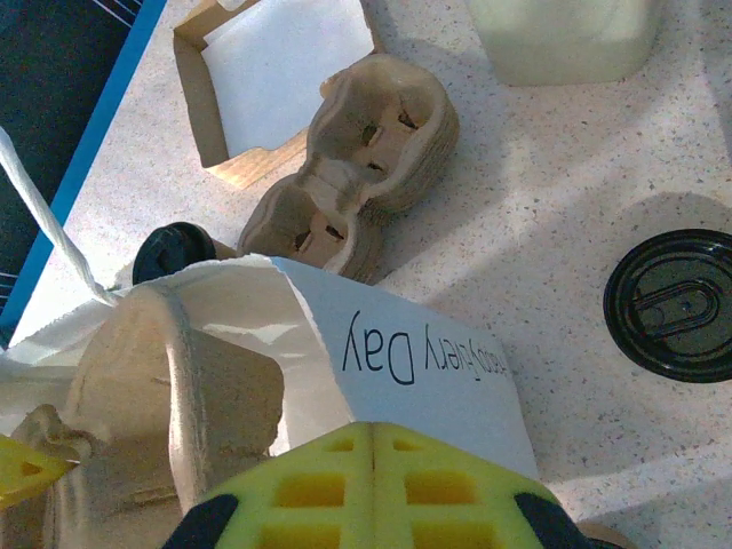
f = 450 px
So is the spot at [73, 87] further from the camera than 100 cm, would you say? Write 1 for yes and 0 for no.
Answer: 0
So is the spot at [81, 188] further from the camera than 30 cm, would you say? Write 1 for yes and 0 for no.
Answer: 1
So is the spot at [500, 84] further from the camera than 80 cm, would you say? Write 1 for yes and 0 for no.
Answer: 0
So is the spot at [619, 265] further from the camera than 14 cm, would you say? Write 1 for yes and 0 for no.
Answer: 1
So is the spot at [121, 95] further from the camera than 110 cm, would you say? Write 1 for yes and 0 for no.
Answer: 0
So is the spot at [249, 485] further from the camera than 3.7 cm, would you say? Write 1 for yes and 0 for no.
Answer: 1
